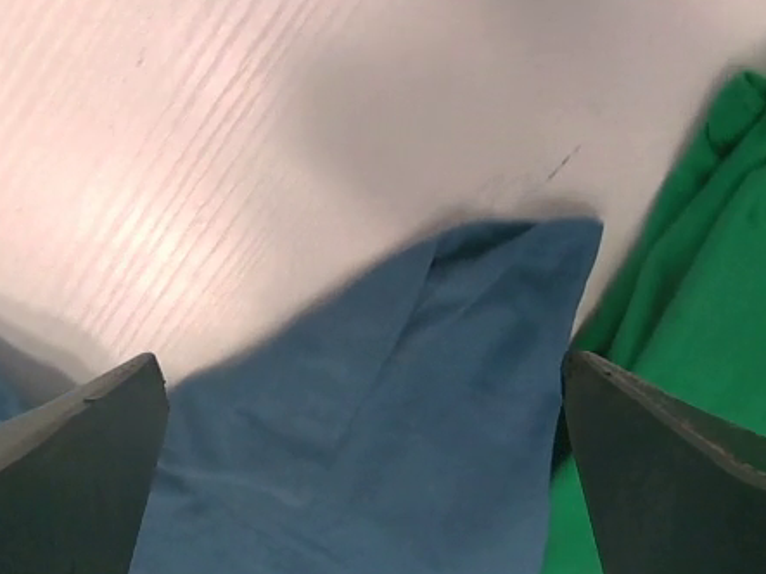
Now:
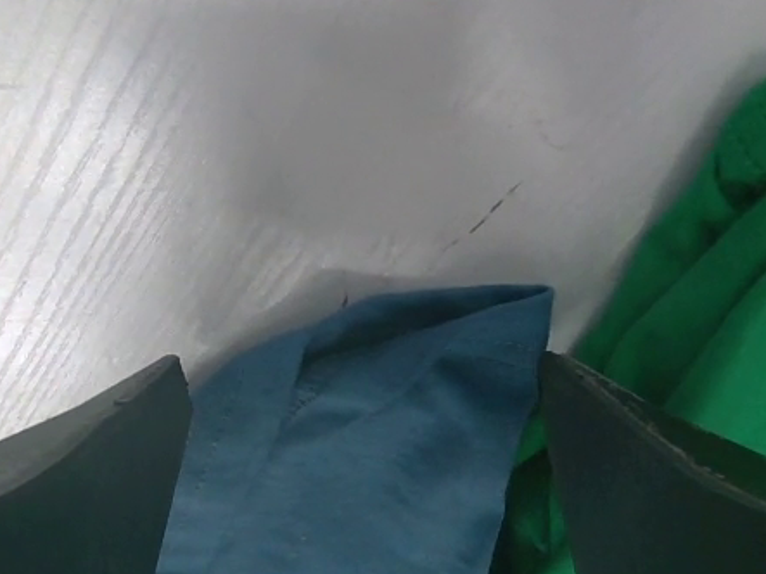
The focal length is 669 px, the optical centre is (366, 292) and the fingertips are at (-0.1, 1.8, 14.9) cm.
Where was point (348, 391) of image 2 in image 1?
[456, 292]
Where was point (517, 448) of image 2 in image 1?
[572, 341]
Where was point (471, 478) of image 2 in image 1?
[539, 364]
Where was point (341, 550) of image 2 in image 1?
[437, 437]
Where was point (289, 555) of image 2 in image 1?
[399, 444]
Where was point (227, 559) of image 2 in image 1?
[347, 450]
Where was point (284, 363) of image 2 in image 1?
[413, 265]
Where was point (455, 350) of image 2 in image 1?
[531, 264]
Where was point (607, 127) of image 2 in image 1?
[636, 108]
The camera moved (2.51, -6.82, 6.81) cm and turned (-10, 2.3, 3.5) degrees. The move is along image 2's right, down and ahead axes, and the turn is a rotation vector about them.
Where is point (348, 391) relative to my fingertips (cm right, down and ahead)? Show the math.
Same point in image 1: (456, 292)
Lens distortion: small
Corrected for the turn = (456, 292) rotated by (10, -2.3, -3.5) degrees = (426, 170)
Disparity in y = 170 - 391 = -221 px
Pixels from centre = 170 - 292 = -122 px
Depth = (focal length * move down - pixels from centre * move ahead) / disparity = (669 * (-6.82) - (-122) * 6.81) / (-221) = (-4562.58 - (-830.82)) / (-221) = -3731.76 / (-221) = 16.9 cm
Right of the camera = (x - centre x) * depth / focal length = (348 - 366) * 16.9 / 669 = -0.5 cm
Down from the camera = (y - centre y) * depth / focal length = (391 - 292) * 16.9 / 669 = 2.5 cm
Offset = (right, down, depth) - fingertips = (-0.5, 2.5, 16.9) - (-0.1, 1.8, 14.9) = (-0.4, 0.7, 2.0) cm
Would closing now pinch that exact spot? no
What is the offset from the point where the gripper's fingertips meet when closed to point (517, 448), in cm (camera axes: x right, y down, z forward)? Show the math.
Same point in image 1: (572, 341)
Lens distortion: small
Corrected for the turn = (572, 341) rotated by (10, -2.3, -3.5) degrees = (543, 212)
Disparity in y = 212 - 448 = -236 px
Pixels from centre = 212 - 292 = -80 px
Depth = (focal length * move down - pixels from centre * move ahead) / disparity = (669 * (-6.82) - (-80) * 6.81) / (-236) = (-4562.58 - (-544.8)) / (-236) = -4017.78 / (-236) = 17.0 cm
Right of the camera = (x - centre x) * depth / focal length = (517 - 366) * 17.0 / 669 = 3.8 cm
Down from the camera = (y - centre y) * depth / focal length = (448 - 292) * 17.0 / 669 = 4.0 cm
Offset = (right, down, depth) - fingertips = (3.8, 4.0, 17.0) - (-0.1, 1.8, 14.9) = (3.9, 2.2, 2.1) cm
Would closing now pinch that exact spot? no
